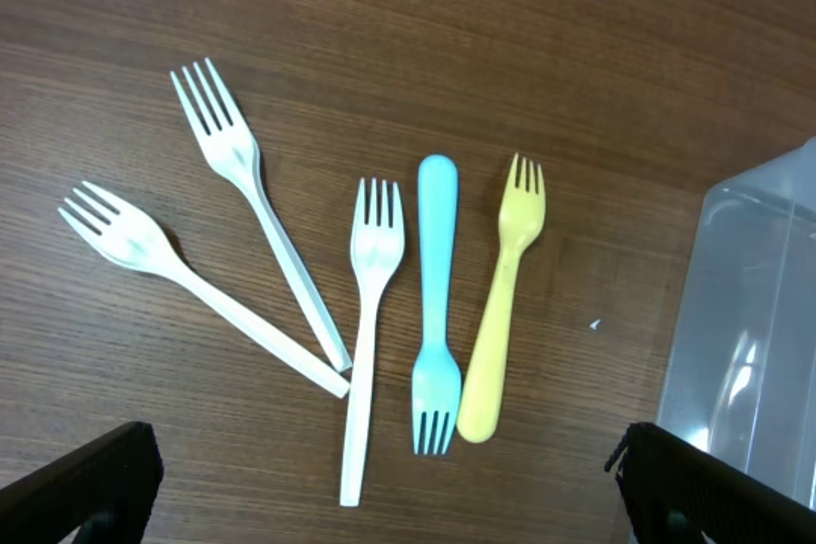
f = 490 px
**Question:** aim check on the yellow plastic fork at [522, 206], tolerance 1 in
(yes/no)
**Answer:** no

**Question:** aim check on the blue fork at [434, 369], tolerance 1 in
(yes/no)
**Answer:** no

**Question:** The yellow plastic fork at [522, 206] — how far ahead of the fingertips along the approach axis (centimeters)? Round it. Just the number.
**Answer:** 18

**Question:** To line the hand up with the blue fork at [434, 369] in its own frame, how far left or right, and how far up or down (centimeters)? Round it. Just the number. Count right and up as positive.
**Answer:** 2, -8

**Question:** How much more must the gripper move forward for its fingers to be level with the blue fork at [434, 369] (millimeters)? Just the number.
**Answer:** 131

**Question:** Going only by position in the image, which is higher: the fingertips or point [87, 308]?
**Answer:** point [87, 308]

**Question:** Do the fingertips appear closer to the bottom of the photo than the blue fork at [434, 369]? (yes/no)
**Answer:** yes

